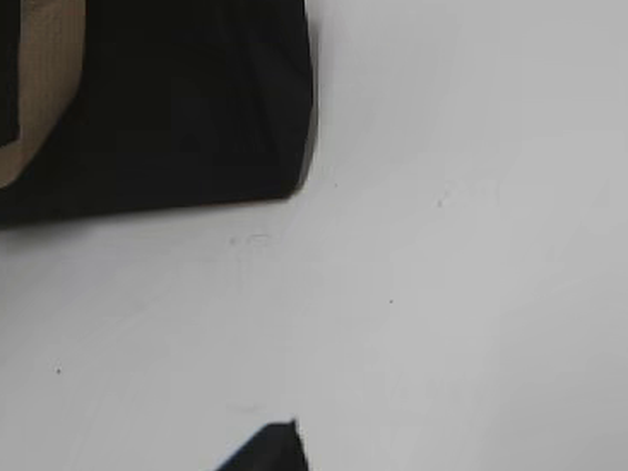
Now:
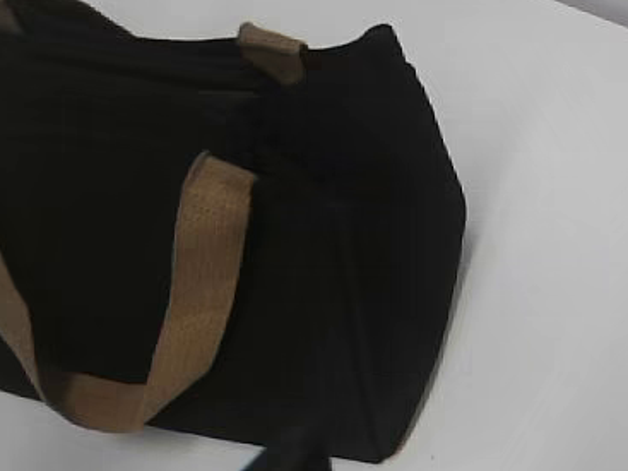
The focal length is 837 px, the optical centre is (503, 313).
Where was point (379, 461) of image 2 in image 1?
[285, 196]
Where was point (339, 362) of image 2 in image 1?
[214, 30]
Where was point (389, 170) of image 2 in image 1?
out of view
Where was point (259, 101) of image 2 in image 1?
out of view
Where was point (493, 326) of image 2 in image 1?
[362, 79]
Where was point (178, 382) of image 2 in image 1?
[53, 98]
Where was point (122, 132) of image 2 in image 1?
out of view
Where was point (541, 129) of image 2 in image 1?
out of view
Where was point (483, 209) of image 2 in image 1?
[323, 2]
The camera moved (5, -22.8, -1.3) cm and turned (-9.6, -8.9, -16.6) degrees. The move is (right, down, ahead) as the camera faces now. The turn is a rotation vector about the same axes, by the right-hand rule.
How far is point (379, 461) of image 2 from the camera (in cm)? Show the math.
In image 1: (285, 196)
Lens distortion: small
Corrected for the turn = (285, 196) rotated by (9.6, 8.9, 16.6) degrees = (475, 14)
Disparity in y = 14 - 461 = -447 px
Pixels from centre = 14 - 313 = -299 px
Depth = (focal length * move down - pixels from centre * move ahead) / disparity = (837 * (-22.8) - (-299) * (-1.3)) / (-447) = (-19083.6 - 388.7) / (-447) = -19472.3 / (-447) = 43.6 cm
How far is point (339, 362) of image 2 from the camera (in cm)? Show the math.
In image 1: (214, 30)
Lens distortion: small
Corrected for the turn = (214, 30) rotated by (9.6, 8.9, 16.6) degrees = (451, -180)
Disparity in y = -180 - 362 = -542 px
Pixels from centre = -180 - 313 = -493 px
Depth = (focal length * move down - pixels from centre * move ahead) / disparity = (837 * (-22.8) - (-493) * (-1.3)) / (-542) = (-19083.6 - 640.9) / (-542) = -19724.5 / (-542) = 36.4 cm
